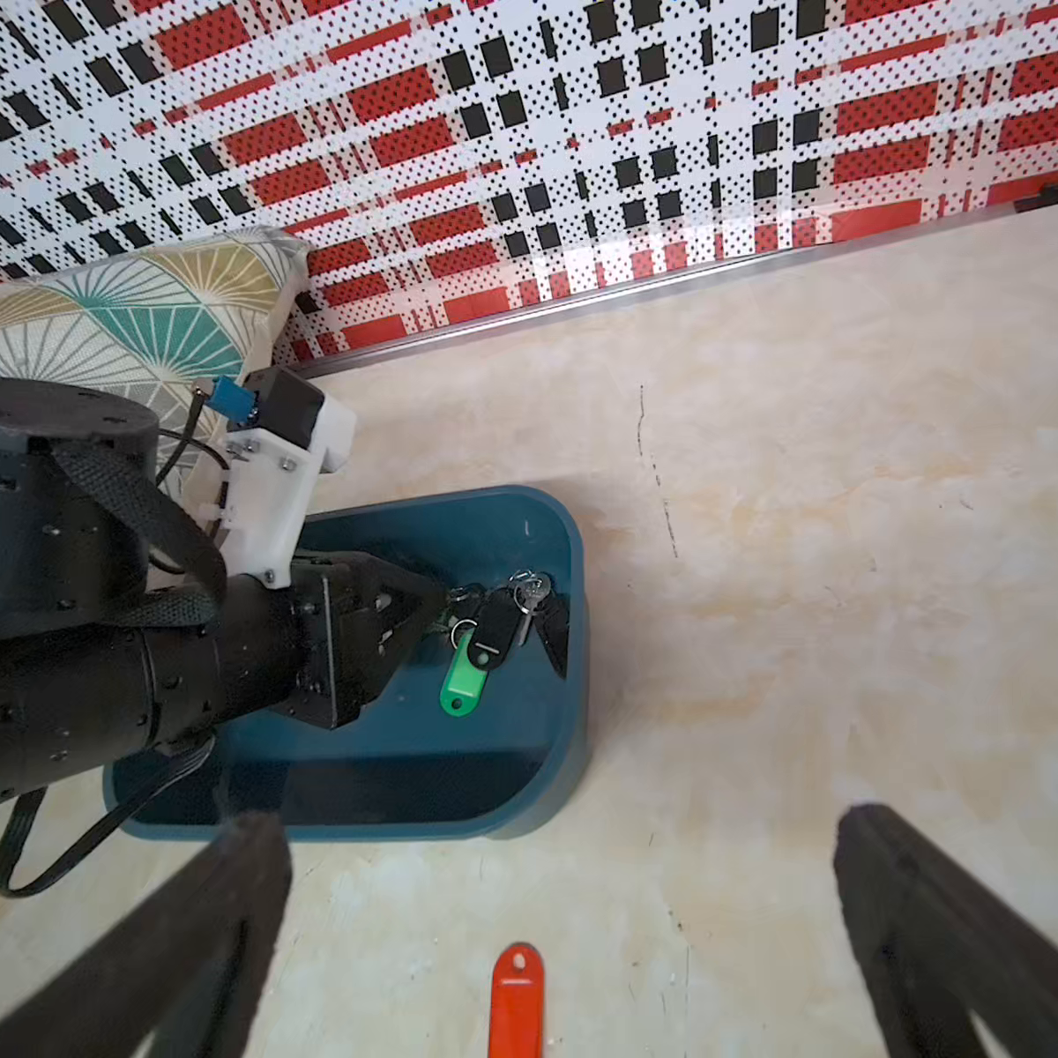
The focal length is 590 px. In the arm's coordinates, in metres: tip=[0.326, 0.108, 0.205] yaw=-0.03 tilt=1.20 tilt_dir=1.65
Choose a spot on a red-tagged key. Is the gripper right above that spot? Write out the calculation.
Red-tagged key: at (516, 998)
Spot straight below the gripper: (691, 993)
Error right in the image ~ -0.072 m
Error up in the image ~ 0.000 m
Image right, in the arm's axes = (cos(yaw), sin(yaw)) = (cos(-0.03), sin(-0.03)) = (1.000, -0.030)
Image up, in the arm's axes = (-sin(yaw), cos(yaw)) = (0.030, 1.000)
Move = error right * image right + error up * image up = -0.072 * (1.000, -0.030) + 0.000 * (0.030, 1.000) = (-0.072, 0.002) m
New position = tip + move = (0.326, 0.108) + (-0.072, 0.002) = (0.254, 0.110) m
Distance to move = sqrt((-0.072)**2 + 0.002**2) = 0.072 m
Lined up (within 0.02 m)? 0.072 >= 0.02, so no
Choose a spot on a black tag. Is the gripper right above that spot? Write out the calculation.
Black tag: at (497, 626)
Spot straight below the gripper: (691, 993)
Error right in the image ~ -0.086 m
Error up in the image ~ 0.161 m
Image right, in the arm's axes = (cos(yaw), sin(yaw)) = (cos(-0.03), sin(-0.03)) = (1.000, -0.030)
Image up, in the arm's axes = (-sin(yaw), cos(yaw)) = (0.030, 1.000)
Move = error right * image right + error up * image up = -0.086 * (1.000, -0.030) + 0.161 * (0.030, 1.000) = (-0.081, 0.164) m
New position = tip + move = (0.326, 0.108) + (-0.081, 0.164) = (0.245, 0.272) m
Distance to move = sqrt((-0.081)**2 + 0.164**2) = 0.183 m
Lined up (within 0.02 m)? 0.183 >= 0.02, so no
